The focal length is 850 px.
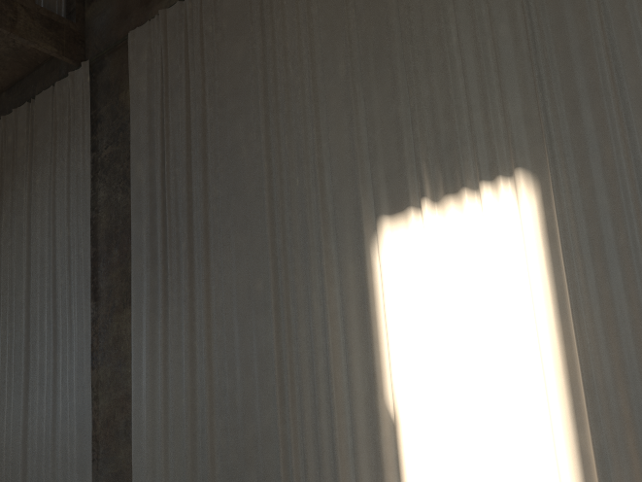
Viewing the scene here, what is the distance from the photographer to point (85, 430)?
11.7 meters

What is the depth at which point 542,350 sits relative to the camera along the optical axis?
7.63 metres

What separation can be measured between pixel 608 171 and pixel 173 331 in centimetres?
574

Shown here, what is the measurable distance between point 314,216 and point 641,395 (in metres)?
4.20

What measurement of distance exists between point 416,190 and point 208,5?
467cm

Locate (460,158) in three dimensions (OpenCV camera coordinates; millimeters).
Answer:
(1394, -810, 8680)

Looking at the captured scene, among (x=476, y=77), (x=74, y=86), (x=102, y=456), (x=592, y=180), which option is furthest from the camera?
(x=74, y=86)

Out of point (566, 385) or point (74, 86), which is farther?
point (74, 86)

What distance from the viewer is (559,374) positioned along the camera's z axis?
7.53 metres

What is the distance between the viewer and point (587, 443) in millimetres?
7242

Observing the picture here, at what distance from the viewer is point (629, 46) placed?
785 cm

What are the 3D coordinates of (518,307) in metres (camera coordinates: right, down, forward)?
(1.82, 0.62, 7.90)

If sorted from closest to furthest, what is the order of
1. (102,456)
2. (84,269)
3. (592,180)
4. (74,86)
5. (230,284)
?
1. (592,180)
2. (230,284)
3. (102,456)
4. (84,269)
5. (74,86)

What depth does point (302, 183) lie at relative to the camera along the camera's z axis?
9.99 metres

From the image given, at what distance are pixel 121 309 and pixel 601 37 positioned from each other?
7.21m

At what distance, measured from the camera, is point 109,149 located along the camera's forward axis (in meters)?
13.0

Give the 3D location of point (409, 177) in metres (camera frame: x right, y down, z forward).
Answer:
(0.92, -0.66, 9.05)

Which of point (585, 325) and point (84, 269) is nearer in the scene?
point (585, 325)

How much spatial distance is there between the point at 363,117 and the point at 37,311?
21.0ft

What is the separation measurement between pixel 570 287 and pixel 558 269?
0.87 feet

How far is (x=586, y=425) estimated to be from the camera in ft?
23.9

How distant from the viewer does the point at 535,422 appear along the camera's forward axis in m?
7.54
